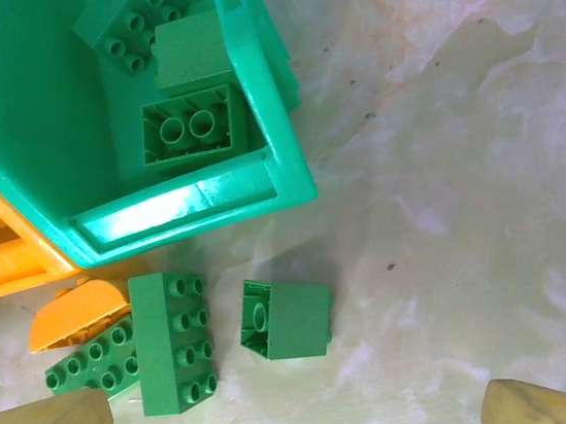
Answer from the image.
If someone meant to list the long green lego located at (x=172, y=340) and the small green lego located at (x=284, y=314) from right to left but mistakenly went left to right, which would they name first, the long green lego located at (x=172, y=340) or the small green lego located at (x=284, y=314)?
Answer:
the long green lego
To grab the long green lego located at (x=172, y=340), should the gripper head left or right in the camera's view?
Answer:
left
